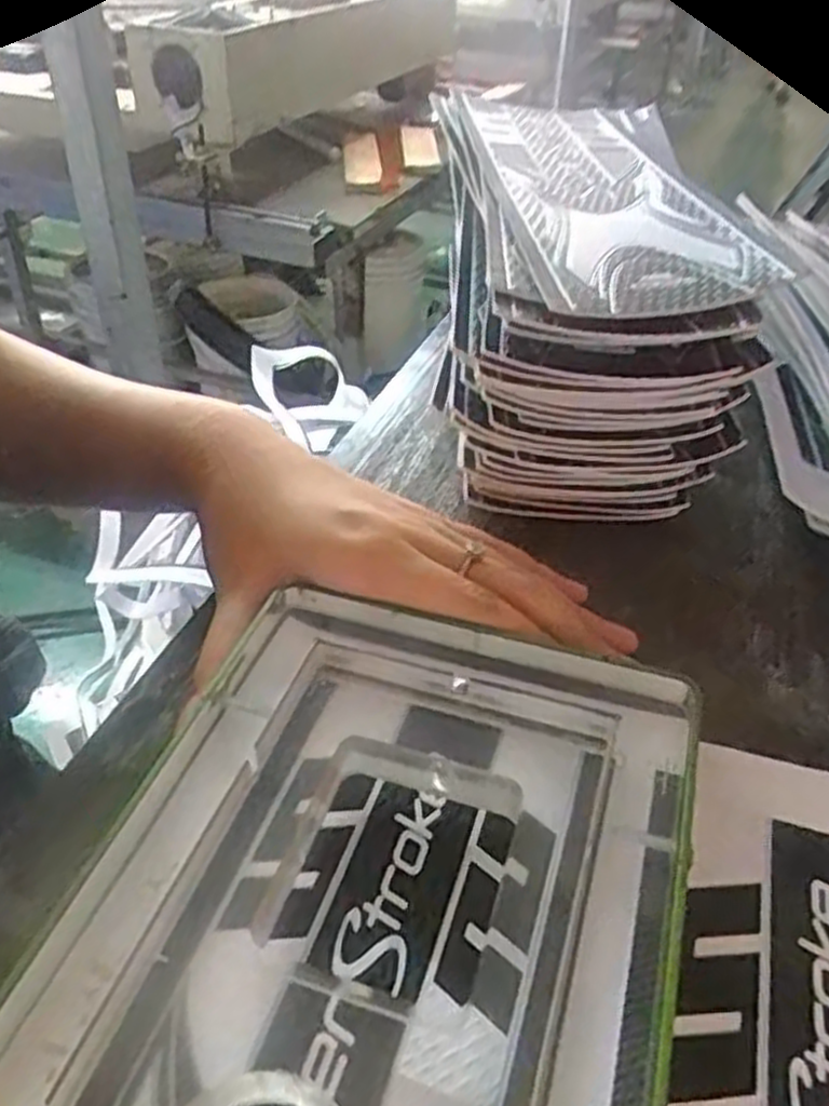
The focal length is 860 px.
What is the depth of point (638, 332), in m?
0.338
